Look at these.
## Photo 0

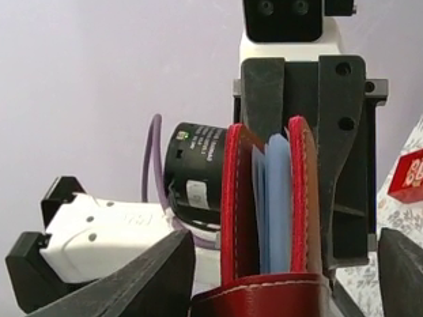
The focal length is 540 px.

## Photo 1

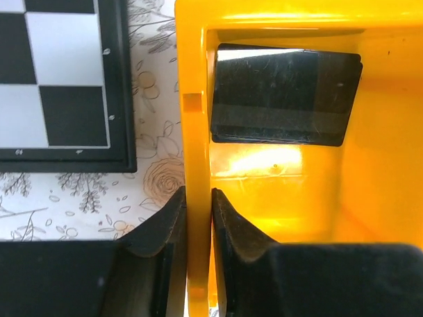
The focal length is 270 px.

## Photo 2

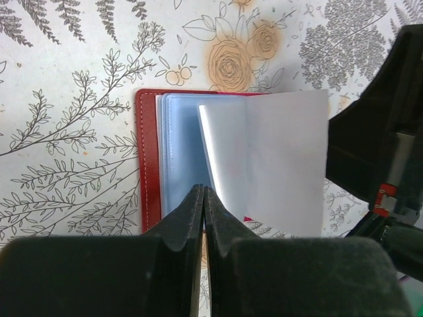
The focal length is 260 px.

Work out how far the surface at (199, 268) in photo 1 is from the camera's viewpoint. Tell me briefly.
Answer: Somewhere near 13 cm.
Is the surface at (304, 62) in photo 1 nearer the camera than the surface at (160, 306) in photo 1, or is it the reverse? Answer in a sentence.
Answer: The surface at (160, 306) in photo 1 is closer.
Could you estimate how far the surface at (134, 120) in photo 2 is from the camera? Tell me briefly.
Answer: Roughly 16 cm.
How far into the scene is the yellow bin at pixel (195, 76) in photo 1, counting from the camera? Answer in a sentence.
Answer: Its depth is about 10 cm.
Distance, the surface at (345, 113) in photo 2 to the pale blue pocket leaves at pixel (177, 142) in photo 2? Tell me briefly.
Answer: Around 11 cm.
